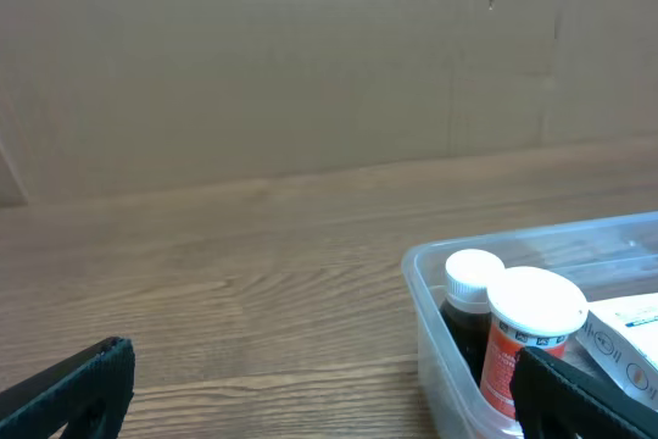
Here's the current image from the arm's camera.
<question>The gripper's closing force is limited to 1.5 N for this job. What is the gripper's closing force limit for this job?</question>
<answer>1.5 N</answer>
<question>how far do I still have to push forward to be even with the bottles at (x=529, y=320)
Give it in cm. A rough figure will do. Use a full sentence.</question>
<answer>Counting only the direction the gripper points, the bottles at (x=529, y=320) is ahead of the jaw tips by 4 cm.</answer>
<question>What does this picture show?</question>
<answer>Two black gripper fingers are over a wood-grain surface, with a clear plastic container on the right holding two white-capped bottles and a white box.</answer>
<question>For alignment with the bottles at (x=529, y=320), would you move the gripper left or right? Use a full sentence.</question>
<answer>For alignment with the bottles at (x=529, y=320), the direction of travel is right.</answer>
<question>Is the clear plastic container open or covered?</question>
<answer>It is open at the top.</answer>
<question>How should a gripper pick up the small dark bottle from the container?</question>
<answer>Grip it gently around its cap from above and lift it straight up, without knocking its neighbour.</answer>
